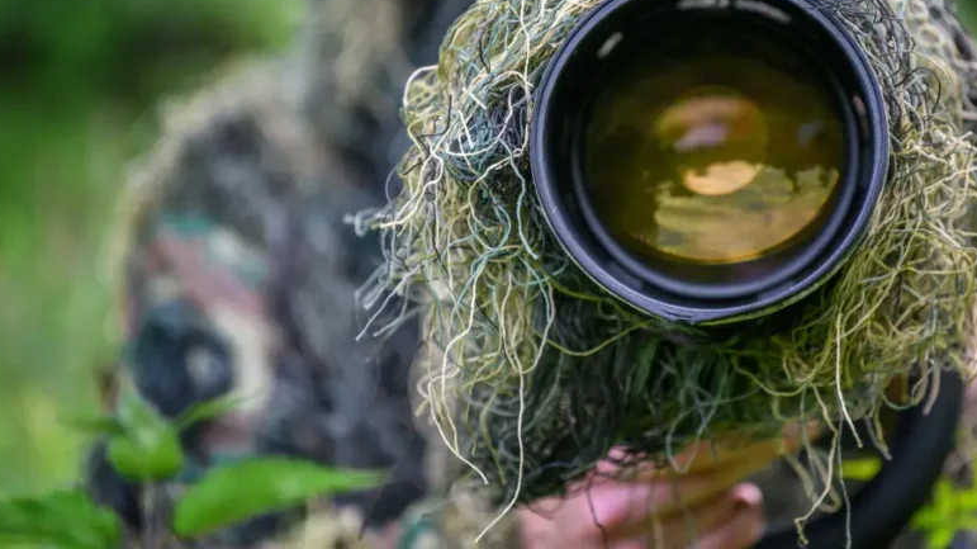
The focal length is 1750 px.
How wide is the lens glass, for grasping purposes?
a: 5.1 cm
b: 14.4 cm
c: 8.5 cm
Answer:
c
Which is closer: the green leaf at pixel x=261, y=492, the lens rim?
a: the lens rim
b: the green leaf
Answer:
a
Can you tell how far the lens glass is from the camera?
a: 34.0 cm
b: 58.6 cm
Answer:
b
